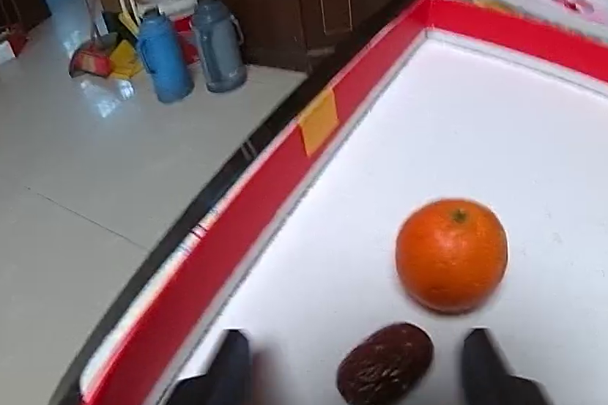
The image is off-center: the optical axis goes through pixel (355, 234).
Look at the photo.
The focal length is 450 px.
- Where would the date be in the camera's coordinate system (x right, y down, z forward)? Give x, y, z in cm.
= 0.8, 4.0, 11.3
